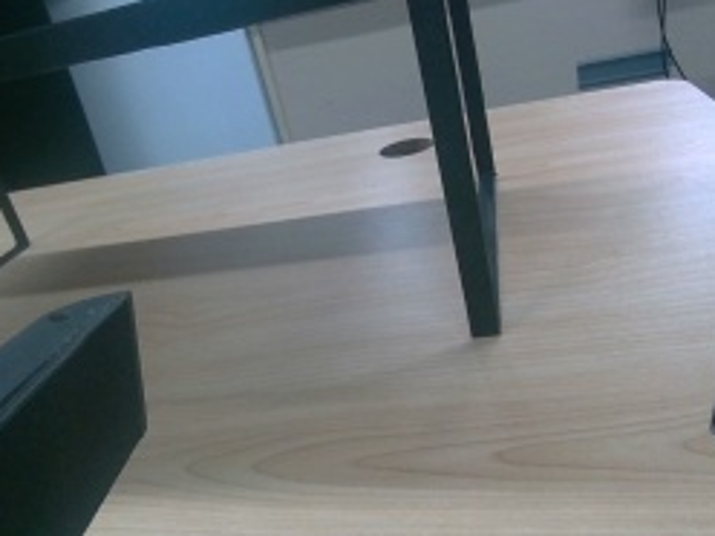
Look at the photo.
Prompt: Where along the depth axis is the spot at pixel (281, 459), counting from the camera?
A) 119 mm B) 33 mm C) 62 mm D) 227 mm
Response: D

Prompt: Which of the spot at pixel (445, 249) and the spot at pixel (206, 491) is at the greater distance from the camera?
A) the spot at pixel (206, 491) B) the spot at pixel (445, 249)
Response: B

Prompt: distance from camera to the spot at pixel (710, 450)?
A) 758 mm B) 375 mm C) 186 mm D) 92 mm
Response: C

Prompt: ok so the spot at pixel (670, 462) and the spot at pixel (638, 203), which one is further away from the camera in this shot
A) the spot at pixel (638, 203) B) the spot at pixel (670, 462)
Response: A

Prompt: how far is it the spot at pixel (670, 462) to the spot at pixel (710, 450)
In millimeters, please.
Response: 13 mm.

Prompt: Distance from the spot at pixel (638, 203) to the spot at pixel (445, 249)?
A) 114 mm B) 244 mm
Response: A

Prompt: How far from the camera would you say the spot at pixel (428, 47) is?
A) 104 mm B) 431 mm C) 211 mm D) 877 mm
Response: C

